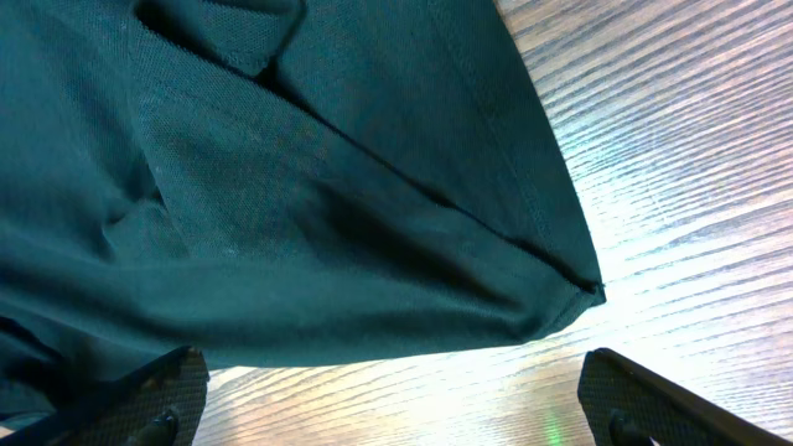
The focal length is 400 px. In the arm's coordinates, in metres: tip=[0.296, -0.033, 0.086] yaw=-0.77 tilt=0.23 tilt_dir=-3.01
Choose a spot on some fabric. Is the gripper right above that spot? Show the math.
Fabric: pixel (290, 202)
Where the gripper would land: (424, 185)
Gap right in the image ≈ -0.059 m
Gap up in the image ≈ -0.013 m
Image right, in the arm's axes = (cos(yaw), sin(yaw)) = (cos(-0.77), sin(-0.77)) = (0.718, -0.696)
Image up, in the arm's axes = (-sin(yaw), cos(yaw)) = (0.696, 0.718)
Move = gap right × image right + gap up × image up = -0.059 × (0.718, -0.696) + (-0.013) × (0.696, 0.718) = (-0.051, 0.032) m
Target = tip + move = (0.296, -0.033) + (-0.051, 0.032) = (0.245, -0.001) m
Length of the move = √((-0.051)² + 0.032²) = 0.060 m
Lined up (within 0.02 m)? 0.060 ≥ 0.02, so no
